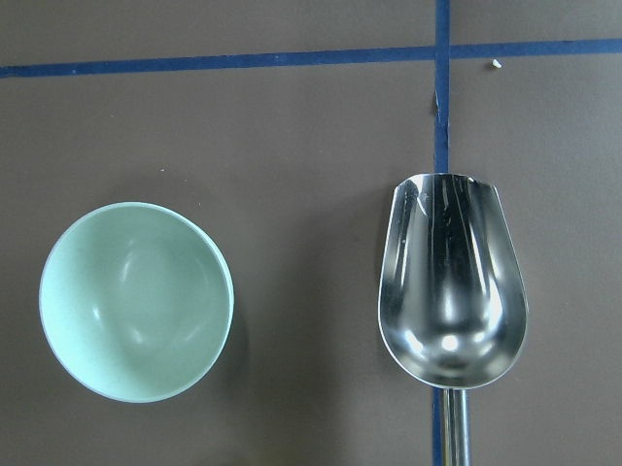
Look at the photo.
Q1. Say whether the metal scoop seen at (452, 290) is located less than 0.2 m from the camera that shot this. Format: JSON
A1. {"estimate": false}

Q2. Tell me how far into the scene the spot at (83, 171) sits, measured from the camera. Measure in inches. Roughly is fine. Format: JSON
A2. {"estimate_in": 14}

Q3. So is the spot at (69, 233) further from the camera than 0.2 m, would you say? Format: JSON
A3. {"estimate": true}

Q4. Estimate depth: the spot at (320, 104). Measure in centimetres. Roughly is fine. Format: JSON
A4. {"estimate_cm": 34}

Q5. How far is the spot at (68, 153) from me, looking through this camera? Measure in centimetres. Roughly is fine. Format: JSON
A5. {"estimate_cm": 36}

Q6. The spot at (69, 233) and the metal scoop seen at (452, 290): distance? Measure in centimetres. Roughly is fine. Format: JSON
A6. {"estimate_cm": 27}

